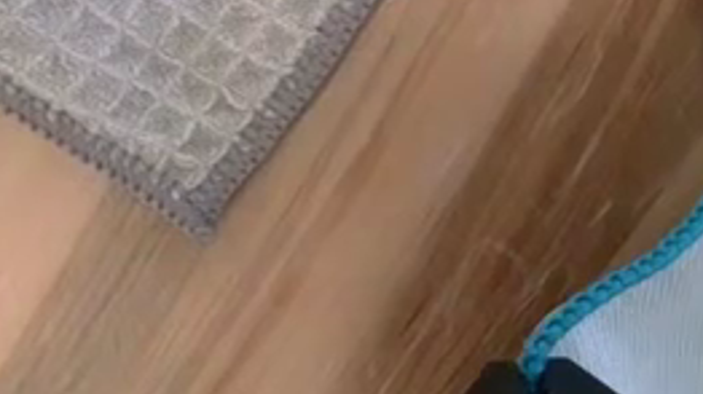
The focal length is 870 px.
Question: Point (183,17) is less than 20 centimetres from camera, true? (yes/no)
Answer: yes

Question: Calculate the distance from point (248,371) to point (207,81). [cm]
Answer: about 5.6 centimetres

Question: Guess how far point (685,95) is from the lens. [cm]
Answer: about 15.9 centimetres

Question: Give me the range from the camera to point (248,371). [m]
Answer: about 0.171 metres

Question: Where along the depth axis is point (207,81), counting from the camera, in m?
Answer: about 0.157 metres

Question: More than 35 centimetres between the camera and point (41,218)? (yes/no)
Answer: no

